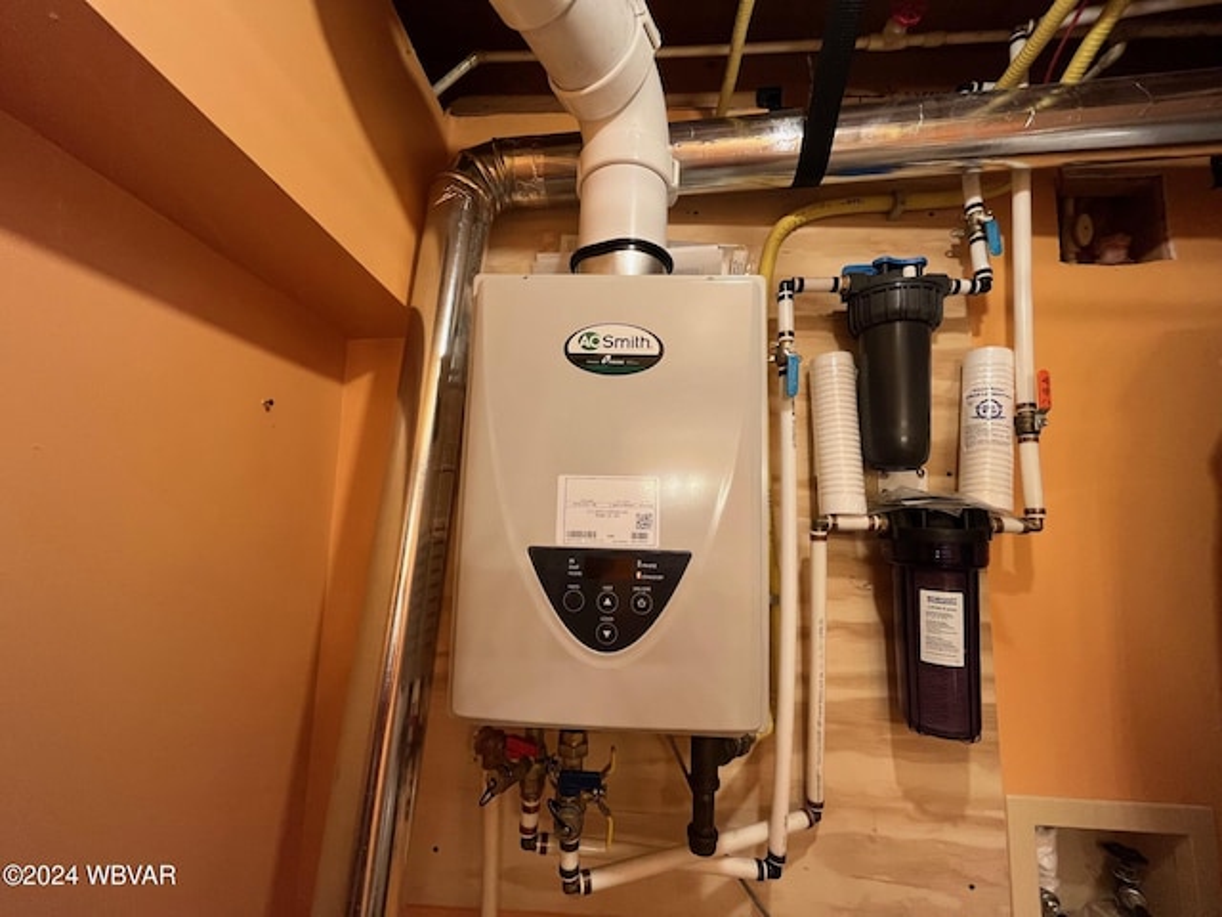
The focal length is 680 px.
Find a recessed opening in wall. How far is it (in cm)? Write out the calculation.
Position in the image: (1112, 218)
Edges: (1056, 203), (1167, 235)
Size in the image = sqrt((1167 - 1056)^2 + (235 - 203)^2) = 116 px
Real size ≈ 20.6 cm
Depth = focal length * real size / size in the image = 680 * 20.6 / 116 = 120.8 cm
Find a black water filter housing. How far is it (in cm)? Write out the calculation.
Position in the image: (938, 616)
Edges: (936, 509), (944, 738)
Size in the image = sqrt((944 - 936)^2 + (738 - 509)^2) = 229 px
Real size ≈ 31.0 cm
Depth = focal length * real size / size in the image = 680 * 31.0 / 229 = 92.1 cm
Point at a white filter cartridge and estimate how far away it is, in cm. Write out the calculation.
Position in the image: (837, 434)
Edges: (831, 354), (842, 514)
Size in the image = sqrt((842 - 831)^2 + (514 - 354)^2) = 160 px
Real size ≈ 23.9 cm
Depth = focal length * real size / size in the image = 680 * 23.9 / 160 = 101.6 cm
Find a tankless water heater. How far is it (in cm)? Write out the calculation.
Position in the image: (615, 505)
Edges: (608, 726), (619, 279)
Size in the image = sqrt((619 - 608)^2 + (726 - 279)^2) = 447 px
Real size ≈ 51.6 cm
Depth = focal length * real size / size in the image = 680 * 51.6 / 447 = 78.5 cm
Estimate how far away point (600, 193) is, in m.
0.913
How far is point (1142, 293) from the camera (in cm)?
110.7
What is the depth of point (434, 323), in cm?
98.9
